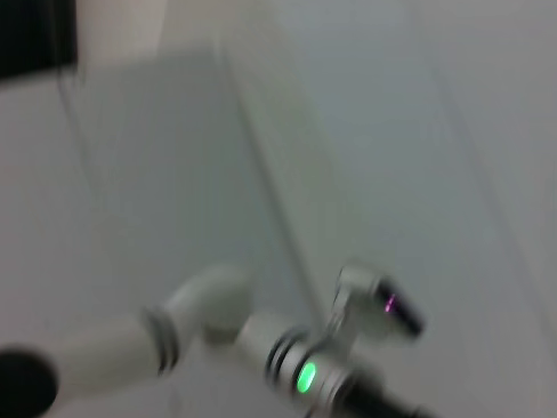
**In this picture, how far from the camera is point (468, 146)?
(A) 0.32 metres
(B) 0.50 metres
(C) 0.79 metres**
(C) 0.79 metres

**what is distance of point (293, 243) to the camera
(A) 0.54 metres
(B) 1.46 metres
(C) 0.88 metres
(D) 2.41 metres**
(B) 1.46 metres

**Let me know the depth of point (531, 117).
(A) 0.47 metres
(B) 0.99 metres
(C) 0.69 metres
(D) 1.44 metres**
(C) 0.69 metres

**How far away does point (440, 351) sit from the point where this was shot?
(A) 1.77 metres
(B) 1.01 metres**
(B) 1.01 metres

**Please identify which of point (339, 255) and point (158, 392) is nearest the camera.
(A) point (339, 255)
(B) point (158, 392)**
(A) point (339, 255)

